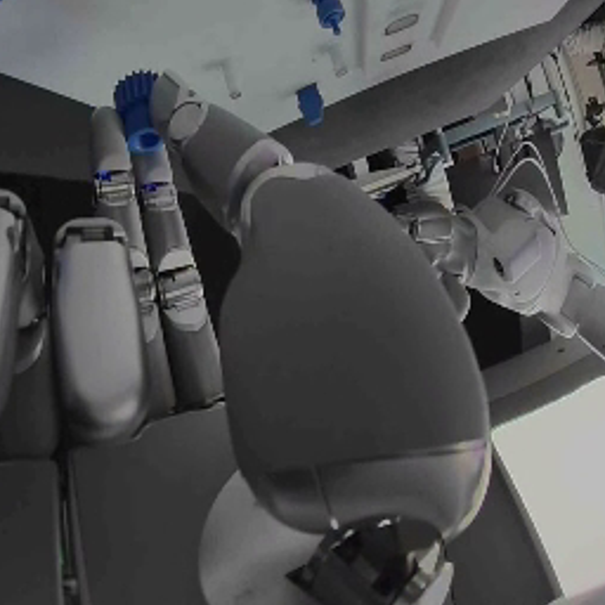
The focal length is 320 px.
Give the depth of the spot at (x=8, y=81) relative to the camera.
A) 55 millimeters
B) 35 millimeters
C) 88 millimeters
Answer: C) 88 millimeters
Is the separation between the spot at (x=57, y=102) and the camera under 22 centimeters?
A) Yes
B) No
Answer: A) Yes
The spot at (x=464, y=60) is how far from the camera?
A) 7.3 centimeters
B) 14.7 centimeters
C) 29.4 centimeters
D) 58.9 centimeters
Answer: C) 29.4 centimeters
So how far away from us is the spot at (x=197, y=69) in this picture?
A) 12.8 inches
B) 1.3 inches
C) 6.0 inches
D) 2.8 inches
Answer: C) 6.0 inches
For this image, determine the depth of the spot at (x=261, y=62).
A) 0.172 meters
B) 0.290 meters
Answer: A) 0.172 meters
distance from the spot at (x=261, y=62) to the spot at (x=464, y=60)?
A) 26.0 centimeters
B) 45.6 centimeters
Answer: A) 26.0 centimeters
